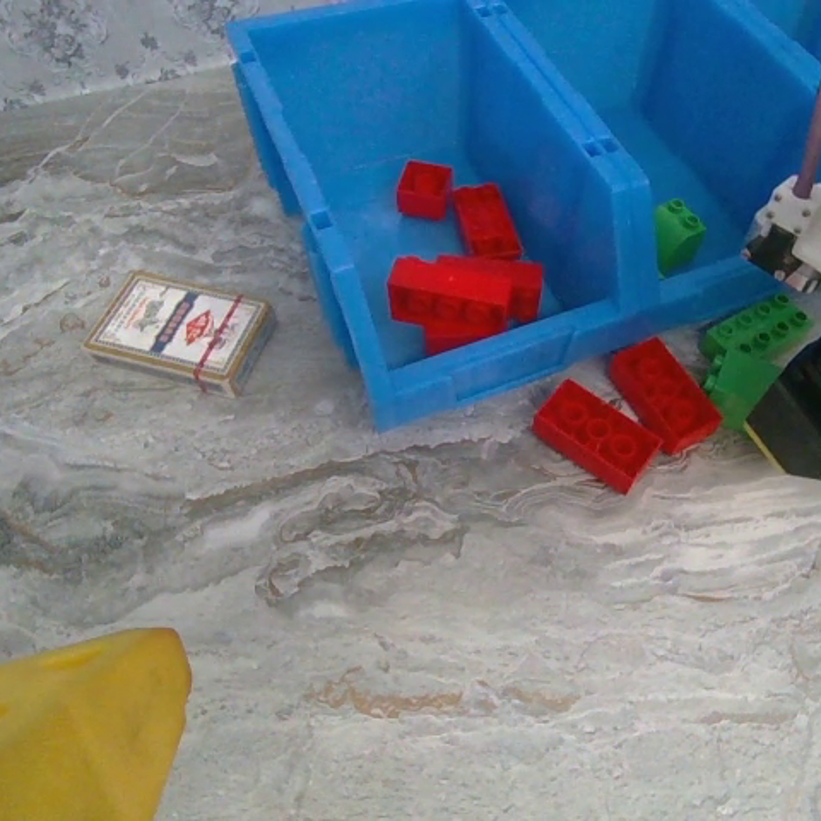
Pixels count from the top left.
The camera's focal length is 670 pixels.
From the image, estimate how long the small card pack really is. (in cm) Reply in plain English.
Answer:
close to 9.1 centimeters
Camera-to-small green brick range, in cm? Reply in plain English.
Answer:
I'd say 42.9 centimeters.
